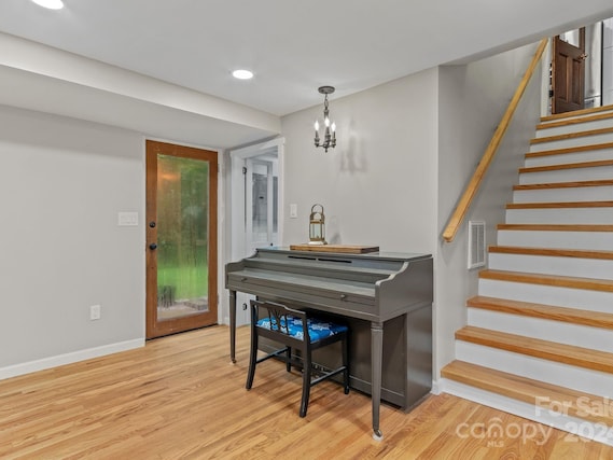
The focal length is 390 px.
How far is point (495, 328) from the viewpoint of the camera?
2.74 m

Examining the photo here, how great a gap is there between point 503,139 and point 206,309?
3374 millimetres

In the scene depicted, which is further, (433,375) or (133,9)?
(433,375)

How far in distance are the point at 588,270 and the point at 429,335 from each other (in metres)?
1.26

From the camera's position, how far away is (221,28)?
210cm

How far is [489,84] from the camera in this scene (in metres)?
3.16

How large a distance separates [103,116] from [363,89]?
2.08 m

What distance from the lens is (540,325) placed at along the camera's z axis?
252 centimetres

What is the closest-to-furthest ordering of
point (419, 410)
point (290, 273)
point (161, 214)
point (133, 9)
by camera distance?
point (133, 9)
point (419, 410)
point (290, 273)
point (161, 214)

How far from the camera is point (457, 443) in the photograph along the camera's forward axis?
2028mm

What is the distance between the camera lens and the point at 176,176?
12.9ft

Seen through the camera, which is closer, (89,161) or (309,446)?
(309,446)

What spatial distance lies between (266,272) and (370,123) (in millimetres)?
1409

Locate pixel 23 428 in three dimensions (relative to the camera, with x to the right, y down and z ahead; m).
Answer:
(-1.61, 1.12, 2.17)

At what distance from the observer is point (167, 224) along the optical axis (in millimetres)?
3852

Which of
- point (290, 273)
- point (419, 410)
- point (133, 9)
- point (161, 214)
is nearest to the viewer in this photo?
point (133, 9)

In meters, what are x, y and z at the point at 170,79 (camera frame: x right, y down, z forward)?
(-0.98, -1.09, 2.77)

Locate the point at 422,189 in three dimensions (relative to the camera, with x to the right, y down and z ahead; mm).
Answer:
(792, -279, 2643)

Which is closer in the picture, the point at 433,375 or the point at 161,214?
the point at 433,375

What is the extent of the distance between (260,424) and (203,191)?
2623 millimetres

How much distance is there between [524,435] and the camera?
2.08m

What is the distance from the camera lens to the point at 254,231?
14.9 ft

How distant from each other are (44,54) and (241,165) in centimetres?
224
